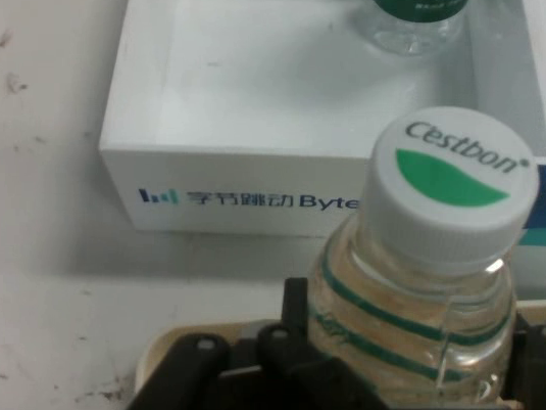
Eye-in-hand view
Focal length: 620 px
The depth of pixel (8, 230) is 0.324 metres.
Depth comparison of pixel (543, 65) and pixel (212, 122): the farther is pixel (212, 122).
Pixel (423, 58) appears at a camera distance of 0.376 metres.
